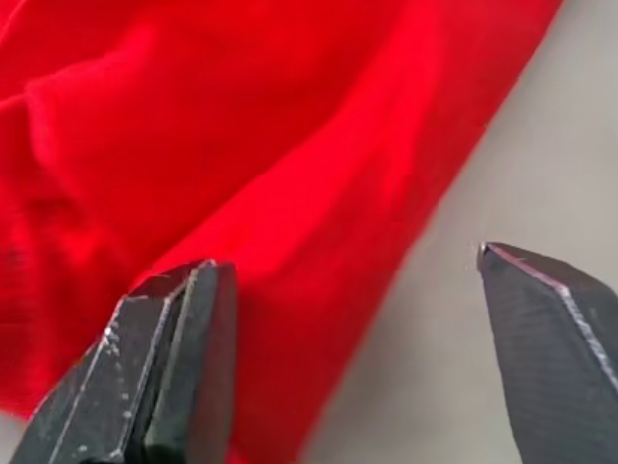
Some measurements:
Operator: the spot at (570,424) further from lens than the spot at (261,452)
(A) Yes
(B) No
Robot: B
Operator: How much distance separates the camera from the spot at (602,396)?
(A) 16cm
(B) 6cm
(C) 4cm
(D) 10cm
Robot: B
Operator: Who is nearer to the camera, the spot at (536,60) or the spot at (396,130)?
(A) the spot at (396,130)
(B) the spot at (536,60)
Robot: A
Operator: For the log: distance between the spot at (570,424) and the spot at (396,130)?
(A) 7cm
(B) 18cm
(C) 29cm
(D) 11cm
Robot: A
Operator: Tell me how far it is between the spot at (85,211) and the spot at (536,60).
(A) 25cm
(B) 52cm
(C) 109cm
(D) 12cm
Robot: D
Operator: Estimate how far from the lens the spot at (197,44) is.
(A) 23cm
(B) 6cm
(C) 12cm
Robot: C
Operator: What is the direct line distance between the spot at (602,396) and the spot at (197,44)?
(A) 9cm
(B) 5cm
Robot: A
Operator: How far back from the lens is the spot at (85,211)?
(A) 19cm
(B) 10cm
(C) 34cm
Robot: B
